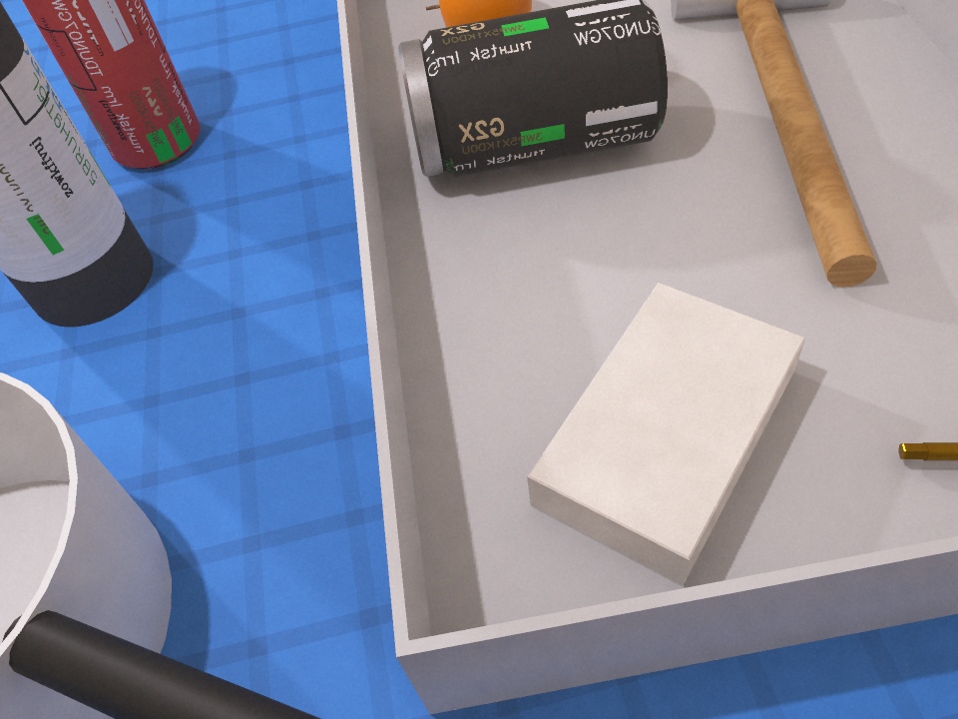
Query: I want to know how far the jar seen at (x=536, y=86) is from the camera.
Result: 466 millimetres
Query: I want to know how far the surface at (x=677, y=327) is from the camera.
Result: 404 millimetres
Query: I want to know how far the box seen at (x=666, y=429) is from the camera.
Result: 370 millimetres
Query: I want to know how far the surface at (x=481, y=517) is from the camera.
Result: 385 millimetres
Query: I want to know how far the surface at (x=88, y=305) is from the camera.
Result: 480 millimetres
